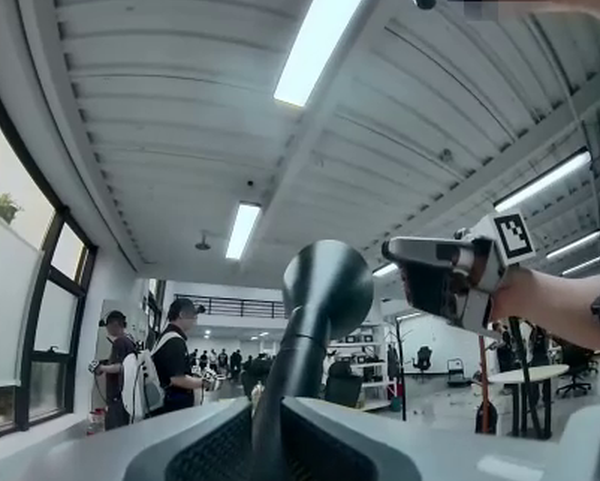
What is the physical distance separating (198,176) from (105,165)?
3.110 ft

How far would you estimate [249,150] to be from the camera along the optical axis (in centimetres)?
197.9

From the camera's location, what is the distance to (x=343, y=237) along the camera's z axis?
3424 mm

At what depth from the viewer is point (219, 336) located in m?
4.76

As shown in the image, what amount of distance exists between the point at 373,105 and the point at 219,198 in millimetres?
1745

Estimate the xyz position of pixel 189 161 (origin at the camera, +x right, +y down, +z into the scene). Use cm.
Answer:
(-99.5, -77.5, 195.5)

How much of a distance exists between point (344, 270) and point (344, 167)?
2174mm

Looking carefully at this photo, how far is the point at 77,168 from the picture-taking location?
1.47m

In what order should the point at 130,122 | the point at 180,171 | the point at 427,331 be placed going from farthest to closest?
the point at 427,331, the point at 180,171, the point at 130,122

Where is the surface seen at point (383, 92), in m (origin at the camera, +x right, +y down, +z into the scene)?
(0.639, -1.119, 1.605)

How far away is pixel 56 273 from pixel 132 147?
1.48 meters

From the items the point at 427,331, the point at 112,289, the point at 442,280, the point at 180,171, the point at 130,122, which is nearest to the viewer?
the point at 442,280

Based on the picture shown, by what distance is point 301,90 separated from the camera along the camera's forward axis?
1.24 m

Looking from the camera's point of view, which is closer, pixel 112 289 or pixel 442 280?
pixel 442 280

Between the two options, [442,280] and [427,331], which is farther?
[427,331]

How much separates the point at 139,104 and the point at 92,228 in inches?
65.79

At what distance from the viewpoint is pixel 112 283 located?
8.070 feet

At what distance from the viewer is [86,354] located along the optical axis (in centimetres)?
172.2

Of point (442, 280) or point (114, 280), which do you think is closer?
point (442, 280)

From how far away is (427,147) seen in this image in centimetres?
206.3

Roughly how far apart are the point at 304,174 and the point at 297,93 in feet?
3.56

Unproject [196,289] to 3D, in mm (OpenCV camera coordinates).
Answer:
(-2355, 1081, 4731)

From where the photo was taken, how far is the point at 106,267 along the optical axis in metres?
2.34
